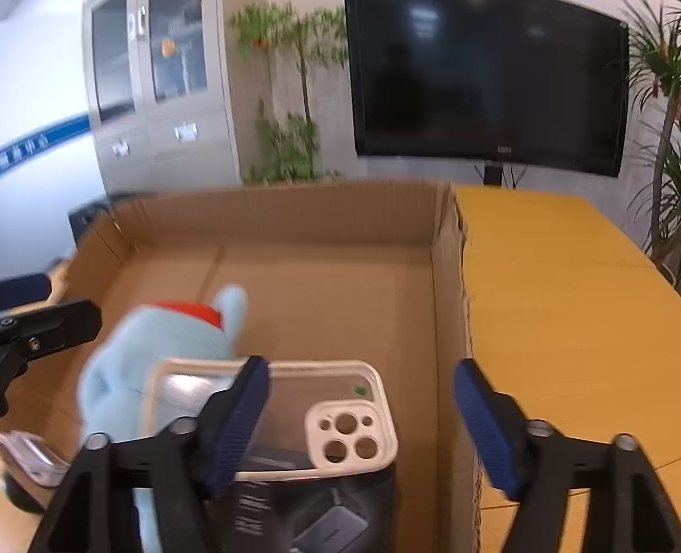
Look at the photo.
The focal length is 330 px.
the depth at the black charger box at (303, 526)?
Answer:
145 mm
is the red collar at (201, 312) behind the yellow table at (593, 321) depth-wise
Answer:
no
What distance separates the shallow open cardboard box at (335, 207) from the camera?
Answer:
330 mm
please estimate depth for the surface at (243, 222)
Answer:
360 mm
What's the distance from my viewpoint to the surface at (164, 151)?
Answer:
1082 mm
